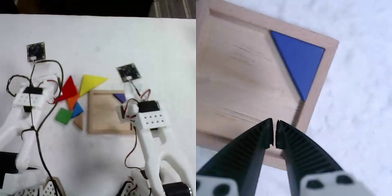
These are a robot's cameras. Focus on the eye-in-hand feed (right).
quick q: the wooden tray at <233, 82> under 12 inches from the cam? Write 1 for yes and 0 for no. 1
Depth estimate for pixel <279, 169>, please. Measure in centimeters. That's 16.7 centimeters.
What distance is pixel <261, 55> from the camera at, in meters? Depth: 0.156 meters.
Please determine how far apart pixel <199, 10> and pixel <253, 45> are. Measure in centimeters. Looks like 5.2 centimeters.
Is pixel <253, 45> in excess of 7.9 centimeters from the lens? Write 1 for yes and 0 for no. 1
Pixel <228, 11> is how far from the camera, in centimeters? Estimated at 14.6 centimeters.
